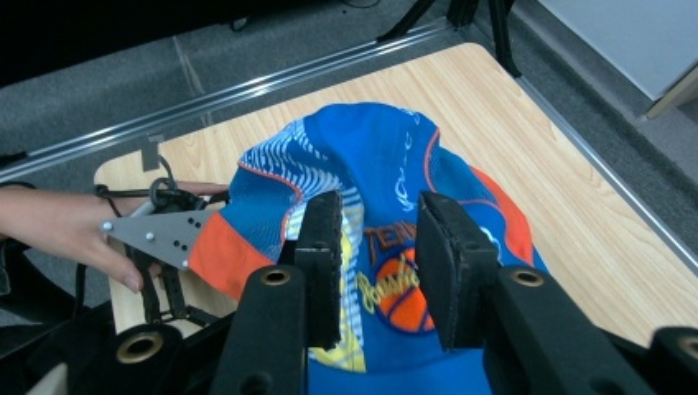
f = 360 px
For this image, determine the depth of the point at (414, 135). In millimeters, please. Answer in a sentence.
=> The distance between the lens and the point at (414, 135) is 198 mm.
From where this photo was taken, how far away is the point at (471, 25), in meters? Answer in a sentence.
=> From the lens, the point at (471, 25) is about 1.512 m away.
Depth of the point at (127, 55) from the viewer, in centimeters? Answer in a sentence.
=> From the lens, the point at (127, 55) is about 142.4 cm away.
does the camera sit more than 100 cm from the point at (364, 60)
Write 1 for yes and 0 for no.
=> 1
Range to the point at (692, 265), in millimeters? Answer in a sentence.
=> The distance from the camera to the point at (692, 265) is 1031 mm.
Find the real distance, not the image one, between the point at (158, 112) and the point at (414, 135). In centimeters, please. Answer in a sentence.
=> The distance of the point at (158, 112) from the point at (414, 135) is about 131.8 cm.
